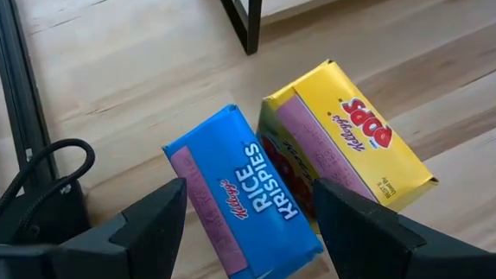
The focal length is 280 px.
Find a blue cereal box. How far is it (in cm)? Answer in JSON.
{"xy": [243, 200], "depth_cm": 12.1}
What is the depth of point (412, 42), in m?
0.27
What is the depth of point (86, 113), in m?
0.27
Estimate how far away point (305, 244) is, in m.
0.11
